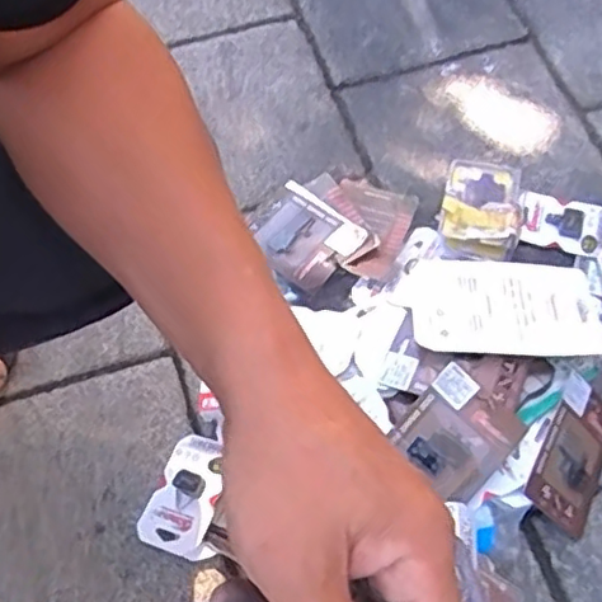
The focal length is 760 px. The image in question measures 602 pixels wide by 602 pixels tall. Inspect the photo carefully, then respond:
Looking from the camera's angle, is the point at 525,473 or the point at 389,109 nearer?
the point at 525,473

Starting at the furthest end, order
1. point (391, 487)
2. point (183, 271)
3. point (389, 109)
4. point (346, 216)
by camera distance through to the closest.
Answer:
1. point (389, 109)
2. point (346, 216)
3. point (183, 271)
4. point (391, 487)

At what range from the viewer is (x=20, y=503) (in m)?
0.67

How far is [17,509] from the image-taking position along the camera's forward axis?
66.4cm

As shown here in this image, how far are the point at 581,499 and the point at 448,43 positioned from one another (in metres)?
0.53

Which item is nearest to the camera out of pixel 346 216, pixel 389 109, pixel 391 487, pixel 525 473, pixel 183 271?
pixel 391 487

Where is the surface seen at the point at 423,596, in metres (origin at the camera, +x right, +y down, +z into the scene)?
(0.045, 0.107, 0.278)

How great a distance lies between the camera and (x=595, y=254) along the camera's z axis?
0.74 meters

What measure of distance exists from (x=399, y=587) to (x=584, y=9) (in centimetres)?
81.7

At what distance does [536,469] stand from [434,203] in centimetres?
29.1

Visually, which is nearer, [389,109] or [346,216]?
[346,216]

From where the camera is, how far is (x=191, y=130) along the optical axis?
1.205ft

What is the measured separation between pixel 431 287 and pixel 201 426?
244 millimetres

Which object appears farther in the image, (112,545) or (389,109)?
(389,109)

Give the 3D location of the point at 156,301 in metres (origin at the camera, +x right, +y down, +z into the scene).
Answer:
(-0.065, 0.000, 0.343)

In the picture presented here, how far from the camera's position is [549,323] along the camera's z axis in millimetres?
668

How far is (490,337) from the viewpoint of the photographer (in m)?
0.65

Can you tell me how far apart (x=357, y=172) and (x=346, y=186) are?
0.03 m

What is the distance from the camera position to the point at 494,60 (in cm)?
86.0

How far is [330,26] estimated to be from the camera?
0.89m

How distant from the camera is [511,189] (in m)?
0.75

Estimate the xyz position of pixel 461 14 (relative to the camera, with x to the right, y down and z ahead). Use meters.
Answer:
(0.190, -0.339, 0.887)

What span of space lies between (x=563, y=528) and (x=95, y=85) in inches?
20.25
